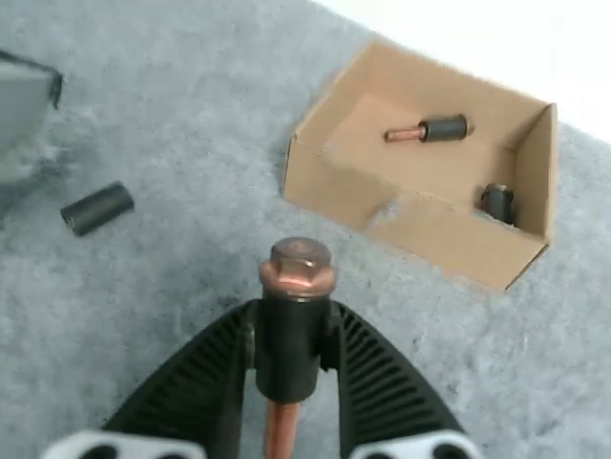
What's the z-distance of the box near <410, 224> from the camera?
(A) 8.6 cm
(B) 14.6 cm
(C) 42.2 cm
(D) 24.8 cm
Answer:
D
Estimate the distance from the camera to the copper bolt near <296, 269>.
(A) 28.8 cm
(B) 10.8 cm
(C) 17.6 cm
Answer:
B
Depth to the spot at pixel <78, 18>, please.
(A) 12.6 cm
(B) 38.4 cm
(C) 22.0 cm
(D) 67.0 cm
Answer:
B
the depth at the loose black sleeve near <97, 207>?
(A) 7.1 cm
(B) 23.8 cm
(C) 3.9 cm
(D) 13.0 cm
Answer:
B
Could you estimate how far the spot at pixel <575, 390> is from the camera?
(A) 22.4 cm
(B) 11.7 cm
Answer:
A
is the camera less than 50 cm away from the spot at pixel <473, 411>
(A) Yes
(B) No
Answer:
A
